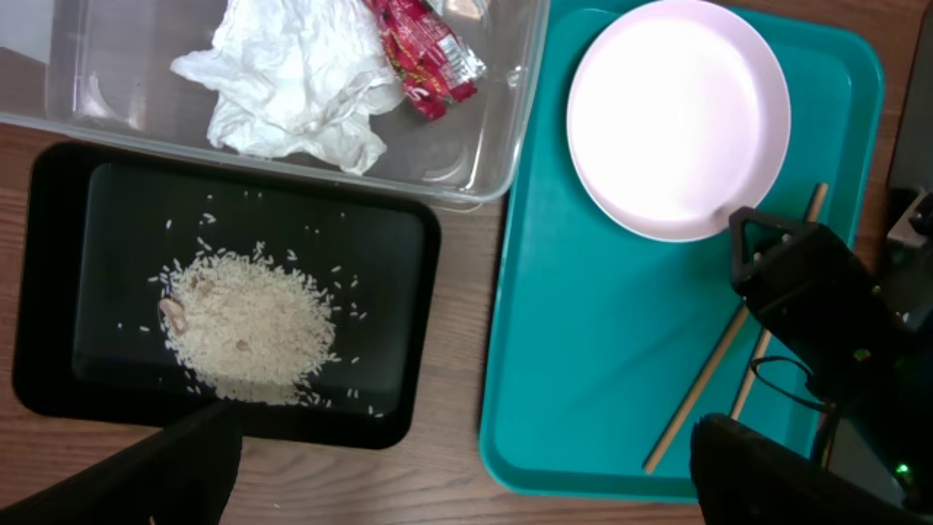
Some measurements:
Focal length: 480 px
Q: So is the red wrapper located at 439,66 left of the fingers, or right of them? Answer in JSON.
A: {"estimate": "left"}
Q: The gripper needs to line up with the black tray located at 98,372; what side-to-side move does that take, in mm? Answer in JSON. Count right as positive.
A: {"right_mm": -284}
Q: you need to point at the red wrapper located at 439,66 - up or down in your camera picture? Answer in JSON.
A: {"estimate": "up"}
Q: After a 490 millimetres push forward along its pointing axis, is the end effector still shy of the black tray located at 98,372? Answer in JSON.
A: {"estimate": false}
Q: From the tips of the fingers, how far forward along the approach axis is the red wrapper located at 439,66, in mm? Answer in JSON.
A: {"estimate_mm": 298}
